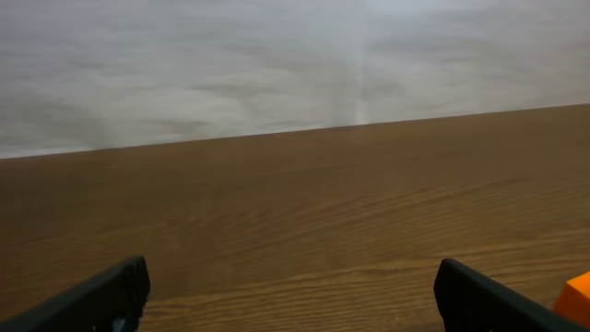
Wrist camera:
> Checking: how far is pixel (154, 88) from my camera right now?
About 565 mm.
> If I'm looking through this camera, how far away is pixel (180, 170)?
About 521 mm.
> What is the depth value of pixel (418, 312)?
About 271 mm.
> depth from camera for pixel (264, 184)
About 473 mm.
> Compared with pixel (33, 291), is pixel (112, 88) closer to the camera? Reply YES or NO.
NO.
